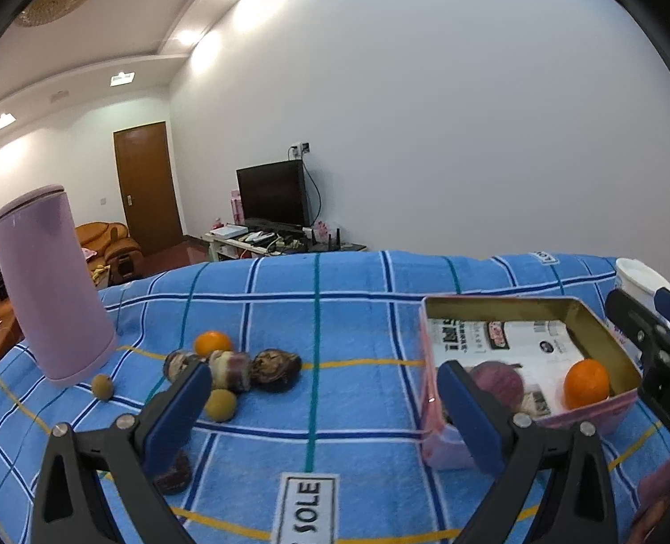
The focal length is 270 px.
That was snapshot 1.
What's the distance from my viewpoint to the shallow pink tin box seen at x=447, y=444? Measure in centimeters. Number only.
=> 12.1
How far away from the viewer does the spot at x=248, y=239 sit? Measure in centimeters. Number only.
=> 193.2
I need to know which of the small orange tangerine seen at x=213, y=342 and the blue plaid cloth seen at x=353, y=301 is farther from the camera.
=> blue plaid cloth
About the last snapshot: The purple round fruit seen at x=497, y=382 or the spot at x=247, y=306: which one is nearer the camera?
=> purple round fruit seen at x=497, y=382
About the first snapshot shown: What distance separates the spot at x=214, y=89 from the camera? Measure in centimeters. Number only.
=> 216.8
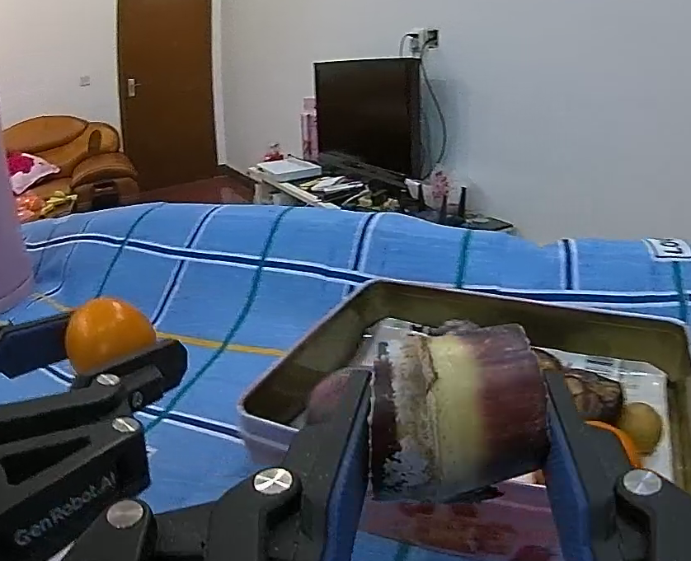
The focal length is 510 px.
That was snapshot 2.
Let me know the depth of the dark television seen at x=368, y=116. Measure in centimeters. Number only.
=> 195.1
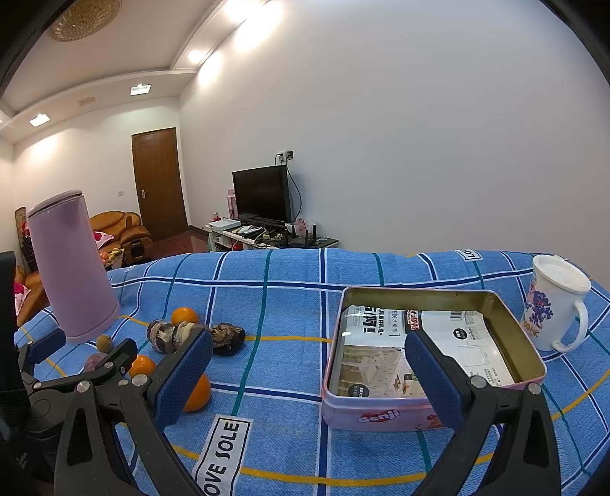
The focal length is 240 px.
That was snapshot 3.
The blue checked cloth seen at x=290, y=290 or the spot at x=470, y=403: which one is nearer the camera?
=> spot at x=470, y=403
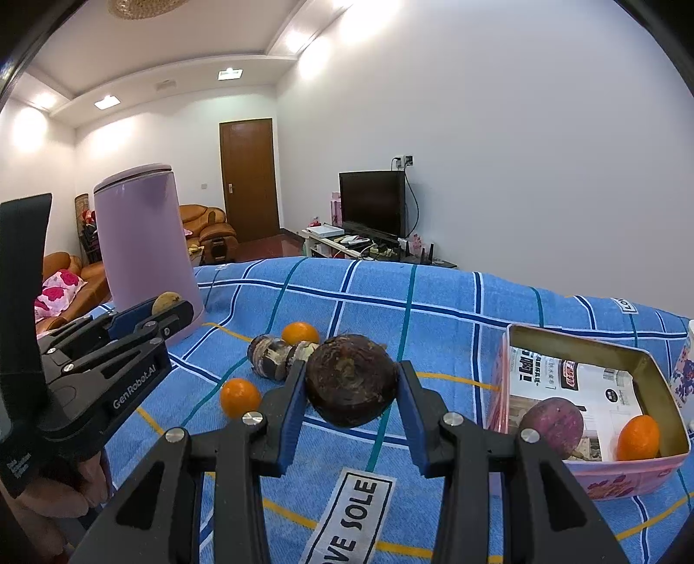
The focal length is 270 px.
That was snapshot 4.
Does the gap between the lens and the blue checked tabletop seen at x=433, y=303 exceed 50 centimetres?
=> no
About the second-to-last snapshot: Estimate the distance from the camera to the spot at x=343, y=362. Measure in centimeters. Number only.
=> 22.2
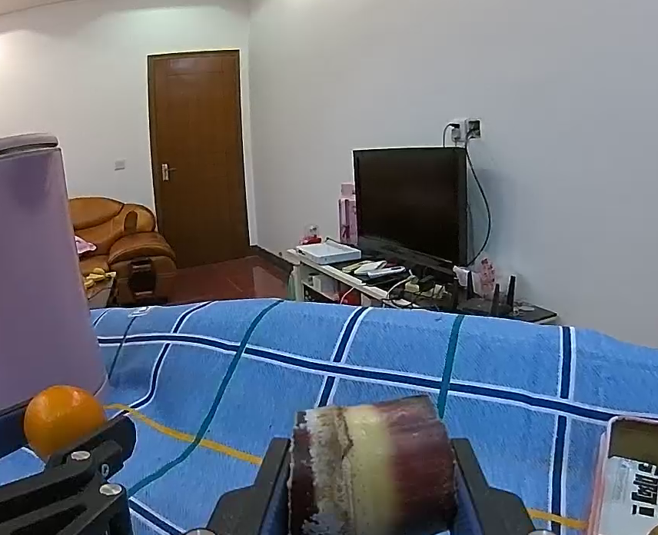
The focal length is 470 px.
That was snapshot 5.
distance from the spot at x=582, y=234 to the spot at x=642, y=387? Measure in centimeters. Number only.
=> 126.0
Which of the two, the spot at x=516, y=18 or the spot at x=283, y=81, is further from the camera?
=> spot at x=283, y=81
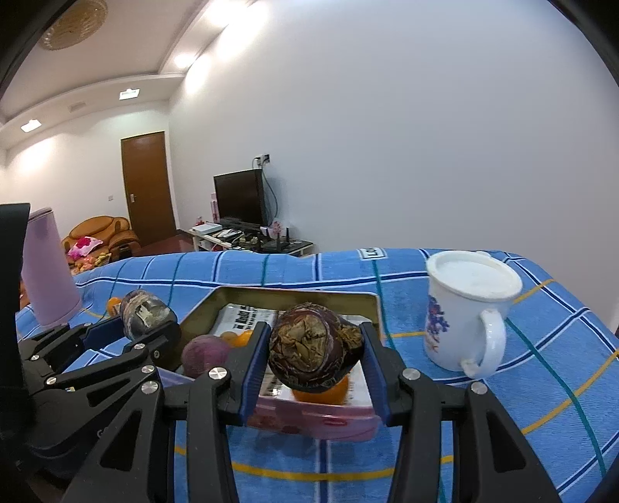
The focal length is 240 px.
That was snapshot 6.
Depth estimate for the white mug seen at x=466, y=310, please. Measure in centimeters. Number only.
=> 16.2
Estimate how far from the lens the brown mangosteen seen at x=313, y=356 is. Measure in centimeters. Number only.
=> 9.6
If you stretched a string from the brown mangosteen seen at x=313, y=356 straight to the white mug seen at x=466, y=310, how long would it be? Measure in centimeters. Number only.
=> 14.1
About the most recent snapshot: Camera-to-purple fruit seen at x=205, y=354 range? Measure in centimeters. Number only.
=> 18.1
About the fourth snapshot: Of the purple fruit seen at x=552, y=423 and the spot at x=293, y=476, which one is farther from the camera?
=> spot at x=293, y=476
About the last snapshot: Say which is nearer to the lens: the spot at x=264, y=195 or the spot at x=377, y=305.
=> spot at x=377, y=305
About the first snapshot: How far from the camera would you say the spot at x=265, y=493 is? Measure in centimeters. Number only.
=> 12.5
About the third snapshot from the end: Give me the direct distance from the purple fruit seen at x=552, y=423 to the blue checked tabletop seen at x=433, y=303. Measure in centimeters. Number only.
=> 18.6
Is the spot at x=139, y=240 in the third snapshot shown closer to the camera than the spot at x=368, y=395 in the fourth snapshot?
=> no
